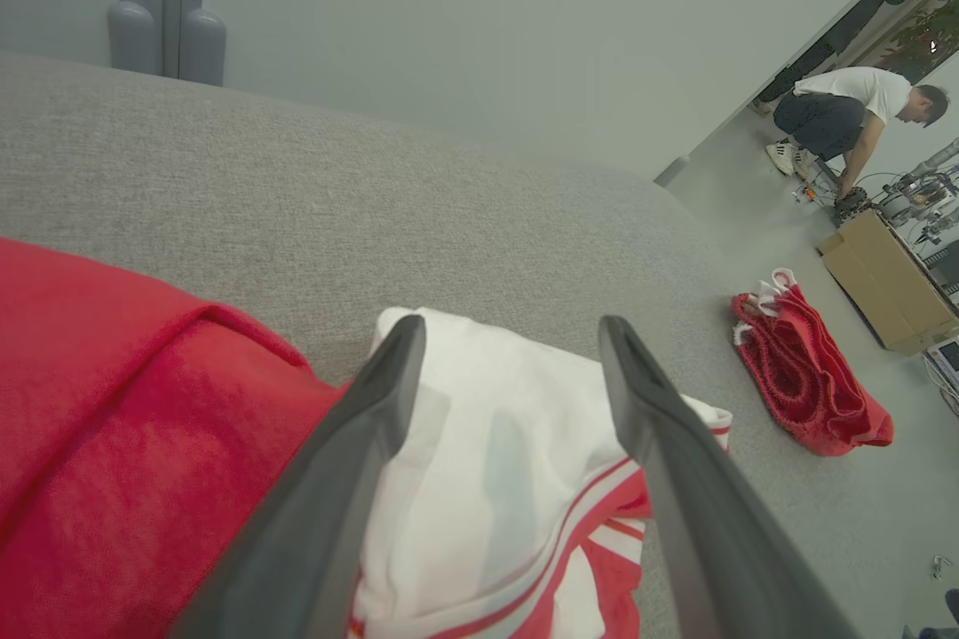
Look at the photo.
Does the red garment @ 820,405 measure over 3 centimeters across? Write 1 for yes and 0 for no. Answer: 1
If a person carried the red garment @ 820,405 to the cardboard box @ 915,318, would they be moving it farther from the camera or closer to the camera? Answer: Farther.
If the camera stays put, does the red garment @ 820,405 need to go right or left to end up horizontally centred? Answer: Left.
